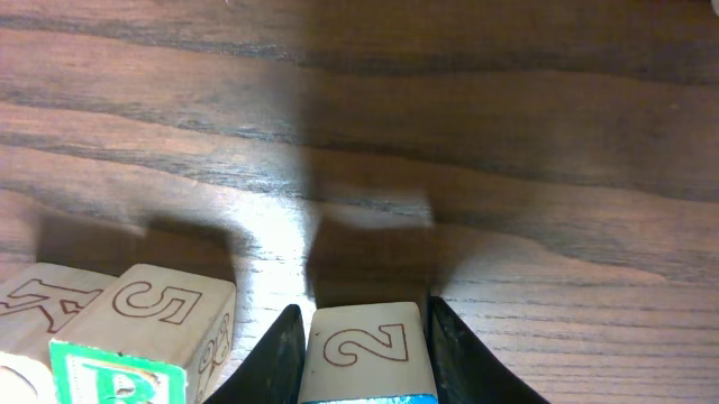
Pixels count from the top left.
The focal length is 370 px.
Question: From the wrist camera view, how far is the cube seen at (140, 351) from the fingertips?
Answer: Looks like 4.9 centimeters.

